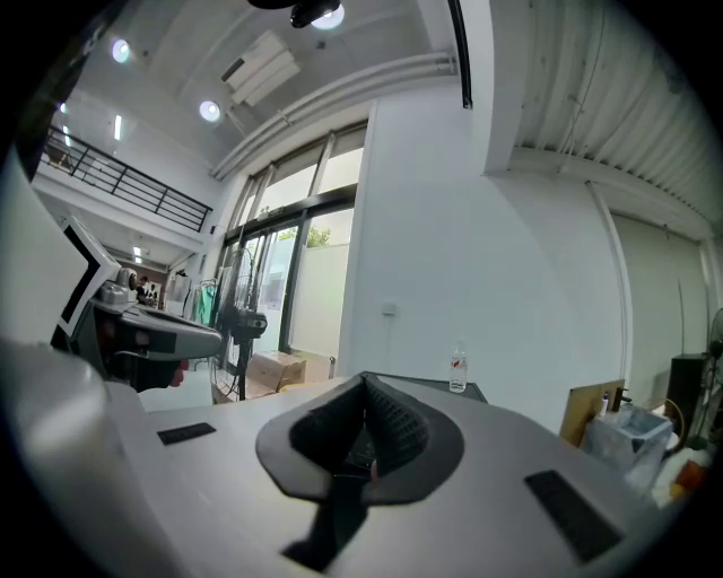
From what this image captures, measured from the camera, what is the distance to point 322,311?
189.9 centimetres

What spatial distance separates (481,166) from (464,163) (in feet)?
0.530

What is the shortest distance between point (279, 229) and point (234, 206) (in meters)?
2.333

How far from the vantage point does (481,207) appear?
3.734 ft

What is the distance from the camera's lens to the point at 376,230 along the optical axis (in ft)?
4.786

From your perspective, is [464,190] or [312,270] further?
[312,270]

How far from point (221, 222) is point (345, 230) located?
11.166 feet

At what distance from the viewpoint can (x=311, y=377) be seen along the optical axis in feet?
5.817

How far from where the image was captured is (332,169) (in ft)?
7.921

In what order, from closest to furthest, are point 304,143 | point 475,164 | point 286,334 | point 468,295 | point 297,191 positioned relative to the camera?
point 468,295 < point 475,164 < point 286,334 < point 297,191 < point 304,143

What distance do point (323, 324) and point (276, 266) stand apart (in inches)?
48.85

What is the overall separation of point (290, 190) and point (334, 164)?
94.1 centimetres

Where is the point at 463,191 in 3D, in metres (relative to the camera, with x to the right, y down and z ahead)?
(0.836, -0.837, 1.217)

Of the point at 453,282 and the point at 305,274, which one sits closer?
the point at 453,282

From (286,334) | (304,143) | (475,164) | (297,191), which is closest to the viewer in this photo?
(475,164)

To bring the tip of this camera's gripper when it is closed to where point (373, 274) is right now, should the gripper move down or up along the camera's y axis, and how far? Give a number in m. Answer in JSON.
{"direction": "up", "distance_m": 0.173}

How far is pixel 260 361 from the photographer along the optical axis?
1.448 meters

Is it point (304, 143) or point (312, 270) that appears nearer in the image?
point (312, 270)

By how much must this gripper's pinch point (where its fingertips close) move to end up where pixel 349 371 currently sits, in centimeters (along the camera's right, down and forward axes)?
(-11.5, 58.9, 114.4)

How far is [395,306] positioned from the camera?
1.259m

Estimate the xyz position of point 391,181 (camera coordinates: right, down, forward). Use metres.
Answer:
(0.259, -1.076, 1.516)

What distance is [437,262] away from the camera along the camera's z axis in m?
1.205

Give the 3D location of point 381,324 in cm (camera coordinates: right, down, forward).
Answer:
(12.1, 26.5, 127.1)

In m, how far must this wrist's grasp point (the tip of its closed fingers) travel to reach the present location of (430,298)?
1.168

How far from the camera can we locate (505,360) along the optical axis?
88.5 cm

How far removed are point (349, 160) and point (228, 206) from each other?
3.214 metres

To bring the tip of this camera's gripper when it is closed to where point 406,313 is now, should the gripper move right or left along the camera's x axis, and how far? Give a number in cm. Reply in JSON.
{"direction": "right", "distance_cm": 30.4}
